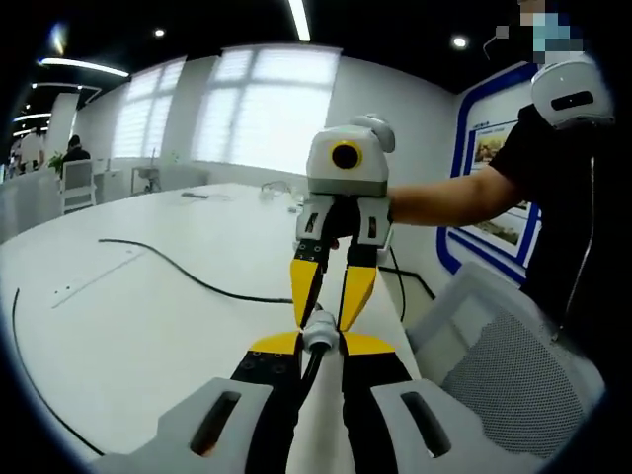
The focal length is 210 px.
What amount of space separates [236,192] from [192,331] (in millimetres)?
1354

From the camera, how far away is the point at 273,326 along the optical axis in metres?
0.29

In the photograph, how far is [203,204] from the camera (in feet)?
2.94

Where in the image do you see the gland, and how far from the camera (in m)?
(321, 333), 0.112 m

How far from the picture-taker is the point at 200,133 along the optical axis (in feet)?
7.47

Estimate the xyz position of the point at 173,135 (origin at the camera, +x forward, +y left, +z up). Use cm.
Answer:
(226.3, 218.1, 153.9)

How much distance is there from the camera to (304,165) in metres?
2.40

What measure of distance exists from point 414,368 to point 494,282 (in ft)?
0.58

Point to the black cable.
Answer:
[311, 371]

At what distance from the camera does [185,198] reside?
3.082 ft

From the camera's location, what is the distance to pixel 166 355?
17.2 centimetres

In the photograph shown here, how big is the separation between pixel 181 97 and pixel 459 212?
3.60 meters

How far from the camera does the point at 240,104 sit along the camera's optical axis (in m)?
2.16

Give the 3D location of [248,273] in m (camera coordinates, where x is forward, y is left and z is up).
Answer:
(0.420, 0.151, -0.072)

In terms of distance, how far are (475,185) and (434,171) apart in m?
2.41

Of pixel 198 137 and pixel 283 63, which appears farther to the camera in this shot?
pixel 198 137

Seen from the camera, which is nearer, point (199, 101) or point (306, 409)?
point (306, 409)

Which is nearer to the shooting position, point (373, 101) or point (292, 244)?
point (292, 244)

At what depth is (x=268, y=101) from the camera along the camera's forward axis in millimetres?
2158
